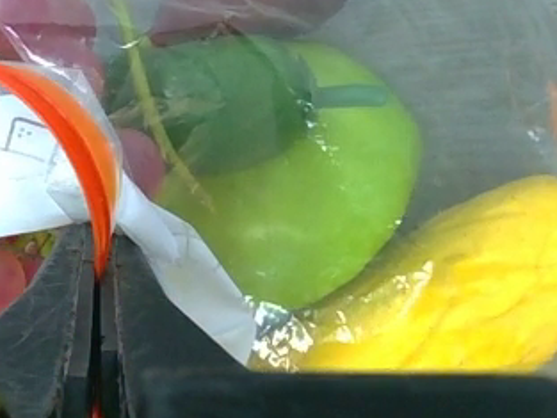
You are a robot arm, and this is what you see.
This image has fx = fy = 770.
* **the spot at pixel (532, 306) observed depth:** 0.21 m
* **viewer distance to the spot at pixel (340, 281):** 0.20 m
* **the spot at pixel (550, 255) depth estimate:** 0.21 m
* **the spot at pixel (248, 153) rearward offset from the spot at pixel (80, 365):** 0.11 m
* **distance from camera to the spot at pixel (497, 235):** 0.21 m
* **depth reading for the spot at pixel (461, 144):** 0.25 m
